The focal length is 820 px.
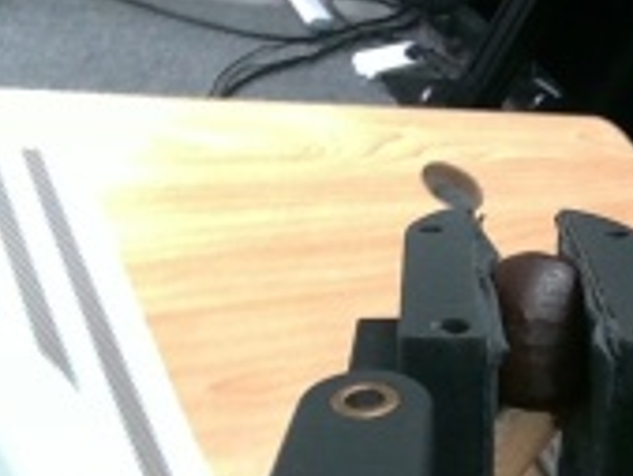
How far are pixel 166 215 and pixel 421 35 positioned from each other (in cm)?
174.4

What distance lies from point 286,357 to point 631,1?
1.416 meters

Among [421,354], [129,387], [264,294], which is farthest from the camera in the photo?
[264,294]

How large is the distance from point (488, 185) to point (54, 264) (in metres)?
0.314

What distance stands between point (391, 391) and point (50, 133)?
0.437 metres

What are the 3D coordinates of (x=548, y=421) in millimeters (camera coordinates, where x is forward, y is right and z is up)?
(97, 29, -23)

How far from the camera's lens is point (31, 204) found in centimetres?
43.8

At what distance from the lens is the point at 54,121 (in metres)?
0.489

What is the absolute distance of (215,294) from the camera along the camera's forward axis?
0.435m

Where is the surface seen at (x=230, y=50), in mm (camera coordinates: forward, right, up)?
(1788, -169, 389)

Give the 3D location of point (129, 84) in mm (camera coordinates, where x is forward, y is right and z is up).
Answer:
(1591, -331, 277)

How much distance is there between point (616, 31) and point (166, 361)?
4.801 feet

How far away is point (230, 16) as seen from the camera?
188.2cm

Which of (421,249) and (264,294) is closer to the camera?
(421,249)

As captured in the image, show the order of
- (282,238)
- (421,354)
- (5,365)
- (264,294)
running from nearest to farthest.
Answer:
(421,354) < (5,365) < (264,294) < (282,238)

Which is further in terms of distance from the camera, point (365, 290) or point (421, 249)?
point (365, 290)

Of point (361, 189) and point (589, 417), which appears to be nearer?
point (589, 417)

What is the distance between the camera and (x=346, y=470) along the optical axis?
0.214 ft

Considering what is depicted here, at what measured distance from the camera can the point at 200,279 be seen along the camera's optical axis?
1.441ft

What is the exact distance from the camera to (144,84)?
5.280 ft

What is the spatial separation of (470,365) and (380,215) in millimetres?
450

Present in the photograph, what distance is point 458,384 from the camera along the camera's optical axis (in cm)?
8.2

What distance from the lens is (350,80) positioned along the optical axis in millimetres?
1870
